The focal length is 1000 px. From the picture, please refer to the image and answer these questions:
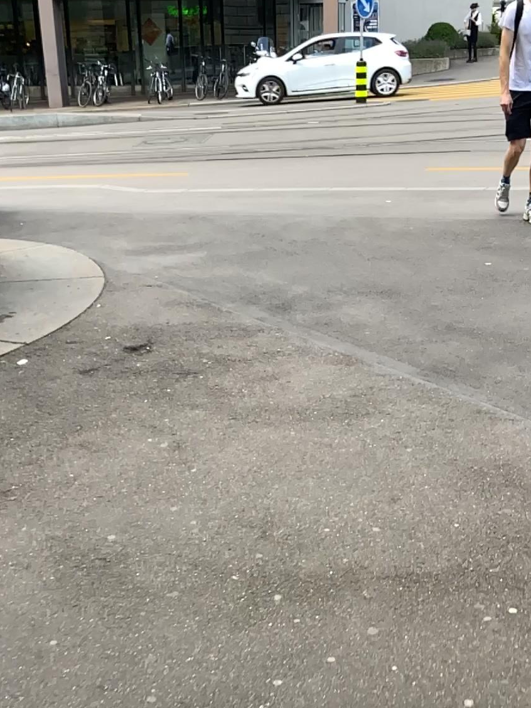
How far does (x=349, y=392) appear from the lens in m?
4.39

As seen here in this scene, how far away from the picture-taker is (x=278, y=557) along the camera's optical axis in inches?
119

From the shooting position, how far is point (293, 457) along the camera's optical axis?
3739mm

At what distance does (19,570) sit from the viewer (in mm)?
2987

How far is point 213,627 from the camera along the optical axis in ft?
8.72

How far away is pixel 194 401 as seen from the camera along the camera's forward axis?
14.3 feet

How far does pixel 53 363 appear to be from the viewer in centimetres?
495

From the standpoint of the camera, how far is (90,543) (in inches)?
124

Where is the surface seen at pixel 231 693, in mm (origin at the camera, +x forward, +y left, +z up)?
(2371, 80, -808)

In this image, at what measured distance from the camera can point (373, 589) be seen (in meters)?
2.81
